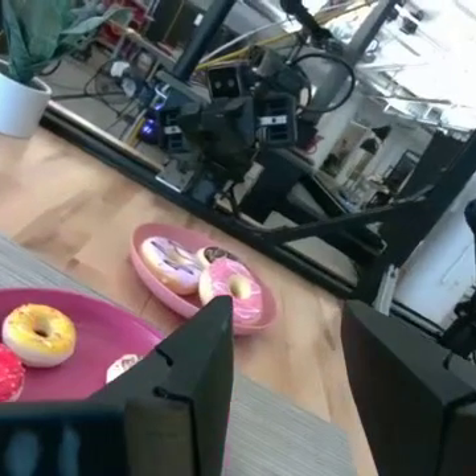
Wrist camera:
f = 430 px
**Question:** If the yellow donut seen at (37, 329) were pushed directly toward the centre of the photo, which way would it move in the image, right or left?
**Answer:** right

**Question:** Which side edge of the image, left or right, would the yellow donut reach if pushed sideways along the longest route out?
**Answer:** right

